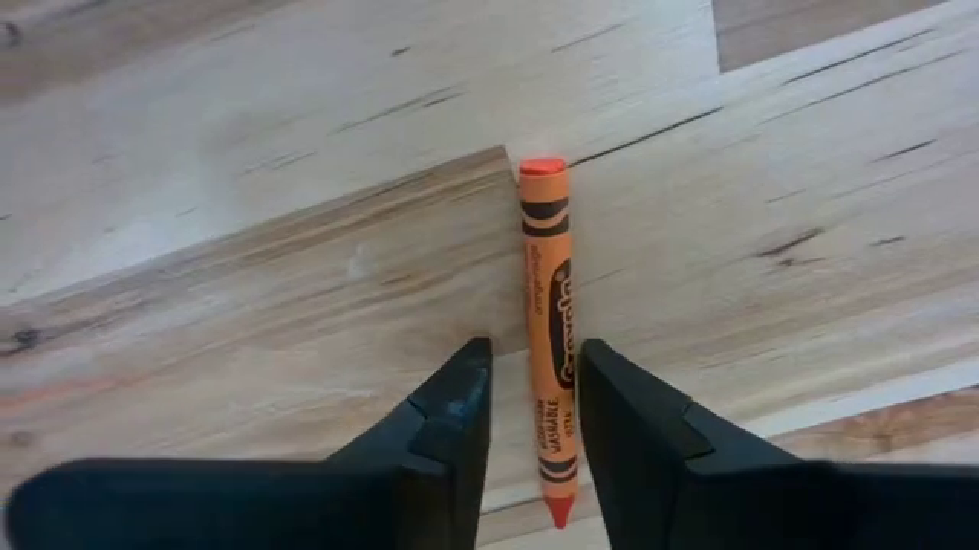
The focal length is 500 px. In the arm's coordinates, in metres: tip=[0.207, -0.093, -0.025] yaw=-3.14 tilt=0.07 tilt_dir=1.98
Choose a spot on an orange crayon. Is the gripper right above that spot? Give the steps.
Orange crayon: pixel (546, 344)
Spot straight below the gripper: (538, 365)
Gap right in the image: about -0.001 m
Gap up in the image: about 0.014 m
Image right, in the arm's axes = (cos(yaw), sin(yaw)) = (cos(-3.14), sin(-3.14)) = (-1.000, -0.002)
Image up, in the arm's axes = (-sin(yaw), cos(yaw)) = (0.002, -1.000)
Move = gap right * image right + gap up * image up = -0.001 * (-1.000, -0.002) + 0.014 * (0.002, -1.000) = (0.001, -0.014) m
Target = tip + move = (0.207, -0.093) + (0.001, -0.014) = (0.208, -0.107) m
Length of the move = sqrt(0.001^2 + (-0.014)^2) = 0.014 m
Lined up (within 0.02 m)? 0.014 < 0.02, so yes
